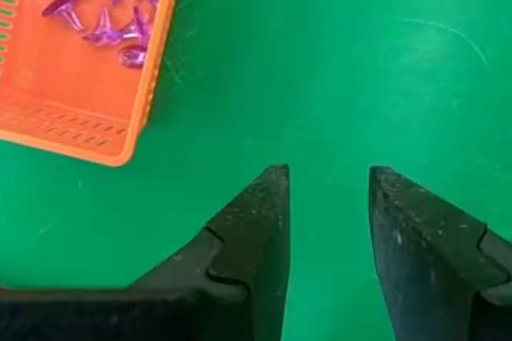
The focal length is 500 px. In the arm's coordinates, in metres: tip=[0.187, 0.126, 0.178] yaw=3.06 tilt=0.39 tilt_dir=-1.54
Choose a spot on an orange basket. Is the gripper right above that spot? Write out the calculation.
Orange basket: at (19, 86)
Where the gripper would land: (319, 144)
Gap right in the picture ≈ -0.178 m
Gap up in the picture ≈ 0.036 m
Picture right, in the arm's axes = (cos(yaw), sin(yaw)) = (cos(3.06), sin(3.06)) = (-0.997, 0.082)
Picture up, in the arm's axes = (-sin(yaw), cos(yaw)) = (-0.082, -0.997)
Move = gap right × picture right + gap up × picture up = -0.178 × (-0.997, 0.082) + 0.036 × (-0.082, -0.997) = (0.175, -0.050) m
Goal = tip + move = (0.187, 0.126) + (0.175, -0.050) = (0.362, 0.076) m
Distance to move = √(0.175² + (-0.050)²) = 0.182 m
Lined up (within 0.02 m)? 0.182 ≥ 0.02, so no
